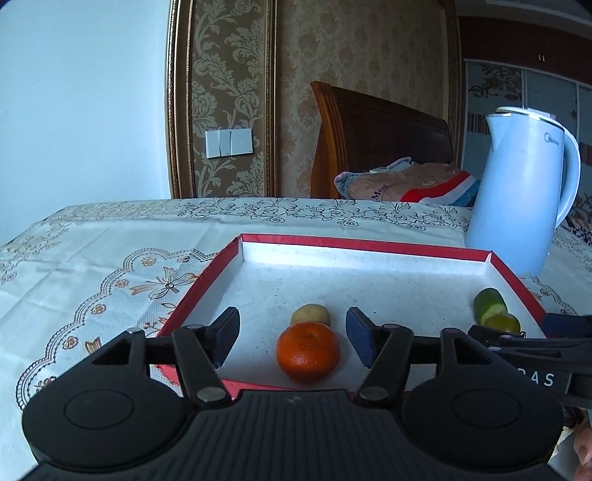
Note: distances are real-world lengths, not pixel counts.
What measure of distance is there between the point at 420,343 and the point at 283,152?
1.093 m

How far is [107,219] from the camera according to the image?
17.76 inches

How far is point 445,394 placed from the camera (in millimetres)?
54

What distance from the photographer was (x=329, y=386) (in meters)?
0.172

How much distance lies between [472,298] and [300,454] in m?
0.289

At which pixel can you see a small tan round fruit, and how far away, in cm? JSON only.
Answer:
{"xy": [310, 314], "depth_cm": 20.5}

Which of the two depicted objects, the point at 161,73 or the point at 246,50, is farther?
the point at 246,50

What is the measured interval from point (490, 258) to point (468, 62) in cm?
379.2

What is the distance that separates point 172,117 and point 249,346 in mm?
746

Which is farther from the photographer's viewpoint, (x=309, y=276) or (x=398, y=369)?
(x=309, y=276)

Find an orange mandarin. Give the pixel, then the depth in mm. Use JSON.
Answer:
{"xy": [308, 350], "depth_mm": 167}

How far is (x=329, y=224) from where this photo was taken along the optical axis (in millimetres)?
445

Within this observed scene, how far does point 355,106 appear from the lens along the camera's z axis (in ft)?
3.901

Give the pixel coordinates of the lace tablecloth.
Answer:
(93, 266)

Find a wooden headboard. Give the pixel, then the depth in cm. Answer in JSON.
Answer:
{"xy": [370, 137], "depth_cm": 127.6}

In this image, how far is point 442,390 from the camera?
2.19 inches

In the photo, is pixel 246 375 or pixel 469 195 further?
pixel 469 195

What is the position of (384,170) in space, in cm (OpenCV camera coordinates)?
(45.8, -37.6, 129.7)

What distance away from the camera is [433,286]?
27.8cm

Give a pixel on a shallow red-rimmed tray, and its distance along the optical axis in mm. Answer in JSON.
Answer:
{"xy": [363, 246], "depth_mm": 307}

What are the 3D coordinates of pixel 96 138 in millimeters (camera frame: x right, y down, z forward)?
(-590, -322, 630)

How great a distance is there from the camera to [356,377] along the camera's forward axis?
17.9cm
